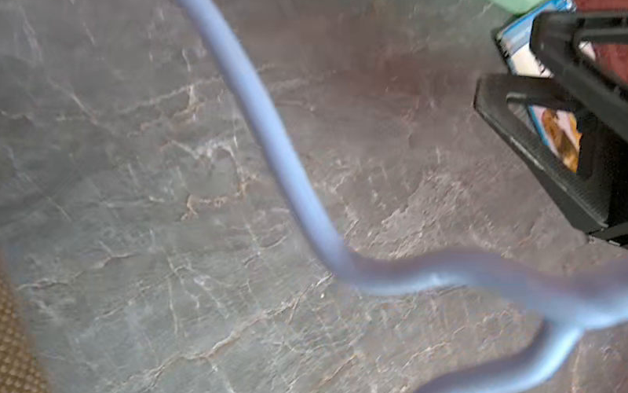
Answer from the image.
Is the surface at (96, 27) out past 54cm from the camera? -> no
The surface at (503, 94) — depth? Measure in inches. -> 8.2in
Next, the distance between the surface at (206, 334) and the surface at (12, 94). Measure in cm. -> 12.8cm
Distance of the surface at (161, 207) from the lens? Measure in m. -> 0.286m
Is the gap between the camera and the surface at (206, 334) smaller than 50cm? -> yes
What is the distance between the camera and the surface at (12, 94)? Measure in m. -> 0.268m
